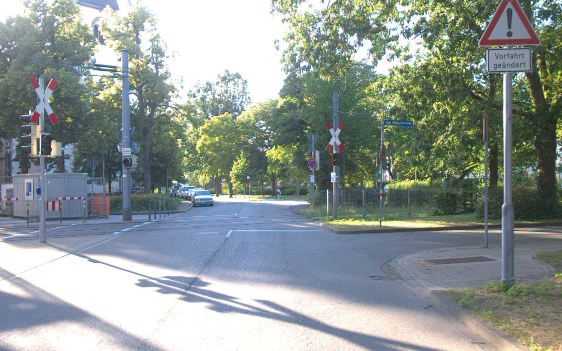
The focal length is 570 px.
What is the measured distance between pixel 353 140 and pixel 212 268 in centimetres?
2901

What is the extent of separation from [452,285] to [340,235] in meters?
9.32

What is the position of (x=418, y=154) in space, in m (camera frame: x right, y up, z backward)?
(5.07, 0.75, -20.98)

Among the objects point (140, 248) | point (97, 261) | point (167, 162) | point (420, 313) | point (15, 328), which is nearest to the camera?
point (15, 328)

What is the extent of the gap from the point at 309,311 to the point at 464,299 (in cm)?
207

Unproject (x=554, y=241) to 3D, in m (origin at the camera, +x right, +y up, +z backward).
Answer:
(7.03, -1.63, -14.53)

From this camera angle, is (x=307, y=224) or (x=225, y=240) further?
(x=307, y=224)

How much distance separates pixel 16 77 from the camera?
4061cm

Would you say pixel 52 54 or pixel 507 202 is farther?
pixel 52 54

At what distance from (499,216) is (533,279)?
1234cm

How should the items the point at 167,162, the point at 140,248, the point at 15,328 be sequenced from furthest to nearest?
1. the point at 167,162
2. the point at 140,248
3. the point at 15,328

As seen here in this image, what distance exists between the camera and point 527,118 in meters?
21.3

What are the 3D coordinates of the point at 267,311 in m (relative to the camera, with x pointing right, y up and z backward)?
(-0.18, -1.67, -7.37)

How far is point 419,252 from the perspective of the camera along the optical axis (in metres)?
12.8

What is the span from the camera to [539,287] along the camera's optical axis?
321 inches

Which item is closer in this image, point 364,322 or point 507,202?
point 364,322

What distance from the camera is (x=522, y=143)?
2206 cm

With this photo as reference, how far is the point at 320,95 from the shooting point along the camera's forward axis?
39.2m

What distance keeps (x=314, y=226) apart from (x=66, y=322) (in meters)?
16.3

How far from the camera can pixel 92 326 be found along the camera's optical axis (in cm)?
663

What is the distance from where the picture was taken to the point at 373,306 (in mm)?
7553

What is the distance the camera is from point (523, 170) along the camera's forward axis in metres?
23.9

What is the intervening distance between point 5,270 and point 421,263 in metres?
8.26
